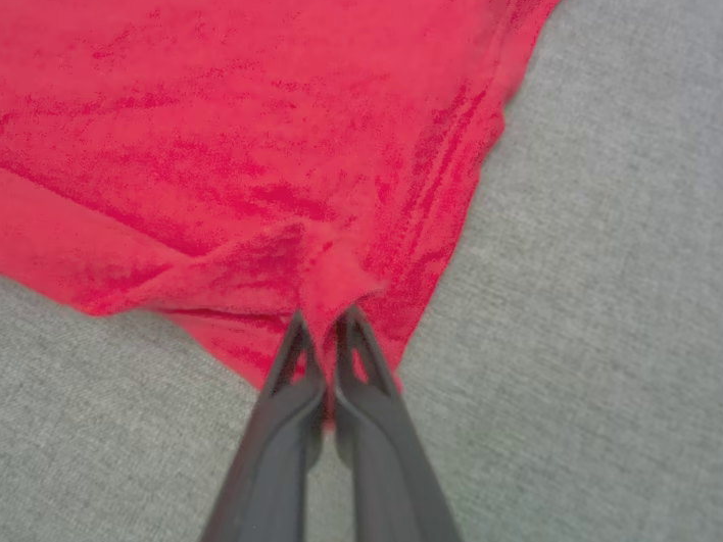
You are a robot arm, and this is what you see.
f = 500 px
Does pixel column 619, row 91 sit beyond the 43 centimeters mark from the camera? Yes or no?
no

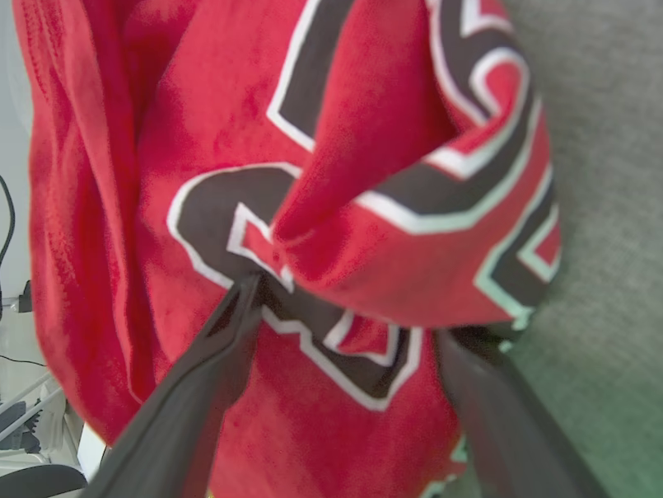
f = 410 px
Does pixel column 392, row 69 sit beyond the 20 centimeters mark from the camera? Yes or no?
no

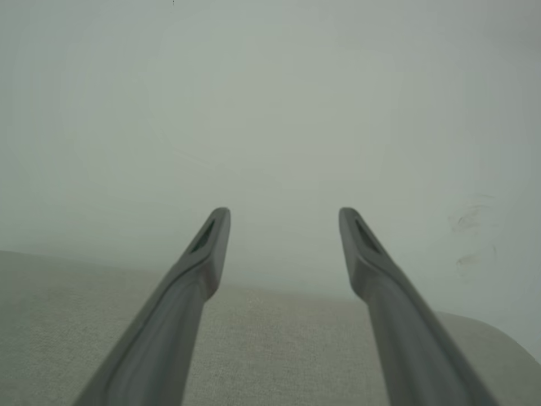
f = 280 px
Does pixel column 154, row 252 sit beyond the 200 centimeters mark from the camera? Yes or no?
no

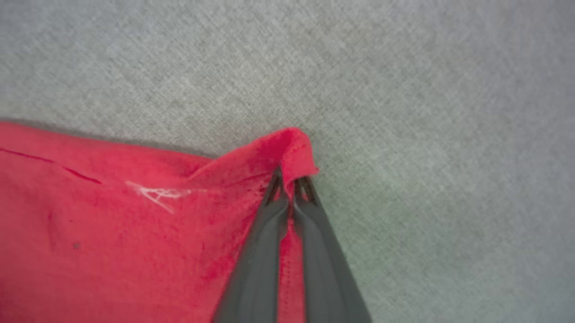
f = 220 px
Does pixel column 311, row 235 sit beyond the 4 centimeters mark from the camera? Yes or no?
yes

